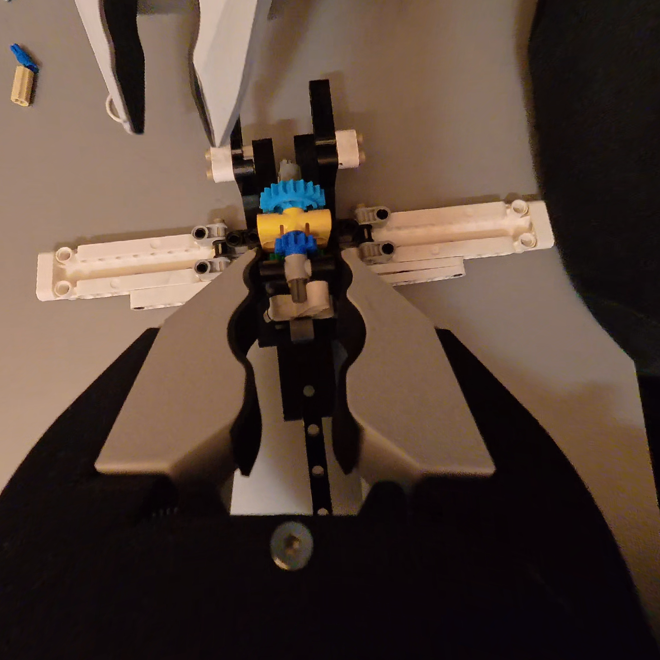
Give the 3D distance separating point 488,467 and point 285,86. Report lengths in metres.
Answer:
0.182 m
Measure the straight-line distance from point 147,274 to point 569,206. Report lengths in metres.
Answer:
0.193 m
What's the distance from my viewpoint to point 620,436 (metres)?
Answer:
0.189 m
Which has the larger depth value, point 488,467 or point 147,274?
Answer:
point 147,274
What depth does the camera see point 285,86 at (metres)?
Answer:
0.168 m
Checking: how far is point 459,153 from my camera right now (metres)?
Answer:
0.177 m
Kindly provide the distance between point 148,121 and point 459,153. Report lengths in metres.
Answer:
0.154 m
